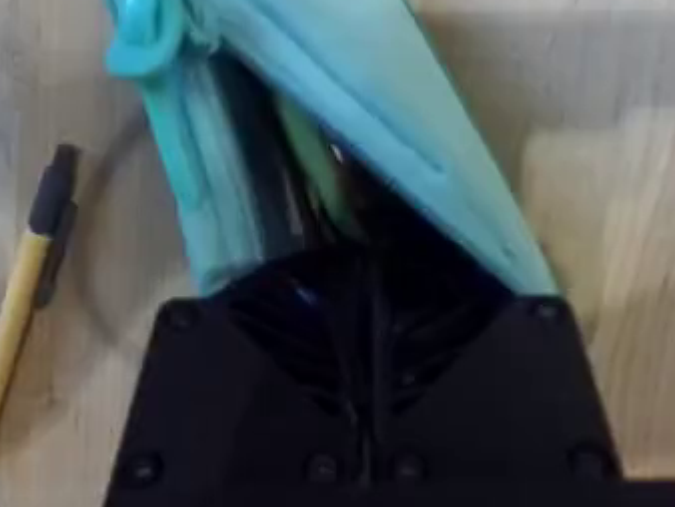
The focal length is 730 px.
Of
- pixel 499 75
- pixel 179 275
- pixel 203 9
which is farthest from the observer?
pixel 179 275

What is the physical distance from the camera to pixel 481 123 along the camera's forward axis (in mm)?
254

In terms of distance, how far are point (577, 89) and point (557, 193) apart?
0.121ft

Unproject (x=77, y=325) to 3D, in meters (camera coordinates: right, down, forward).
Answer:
(-0.101, 0.028, 0.290)

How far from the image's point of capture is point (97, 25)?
25.7cm

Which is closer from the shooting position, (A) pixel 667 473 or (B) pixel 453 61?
(B) pixel 453 61

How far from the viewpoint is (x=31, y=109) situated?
268mm

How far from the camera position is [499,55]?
247 mm

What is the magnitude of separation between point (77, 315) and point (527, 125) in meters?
0.185

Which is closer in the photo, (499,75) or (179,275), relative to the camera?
(499,75)

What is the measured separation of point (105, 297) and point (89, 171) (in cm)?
4.9

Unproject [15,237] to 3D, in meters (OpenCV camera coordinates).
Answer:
(-0.122, -0.006, 0.283)

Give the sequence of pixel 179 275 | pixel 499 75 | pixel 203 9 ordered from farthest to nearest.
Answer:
pixel 179 275
pixel 499 75
pixel 203 9

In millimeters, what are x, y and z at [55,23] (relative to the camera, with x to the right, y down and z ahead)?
(-99, -81, 258)

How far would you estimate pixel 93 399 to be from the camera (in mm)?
299

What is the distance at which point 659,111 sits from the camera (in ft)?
0.813

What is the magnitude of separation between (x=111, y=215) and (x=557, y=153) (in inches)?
6.48

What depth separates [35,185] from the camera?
10.86 inches

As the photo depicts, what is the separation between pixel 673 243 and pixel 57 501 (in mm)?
267

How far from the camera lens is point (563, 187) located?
258mm

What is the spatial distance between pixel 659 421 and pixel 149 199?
8.31 inches

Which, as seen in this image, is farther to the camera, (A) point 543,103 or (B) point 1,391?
(B) point 1,391

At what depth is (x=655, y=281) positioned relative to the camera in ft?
0.869
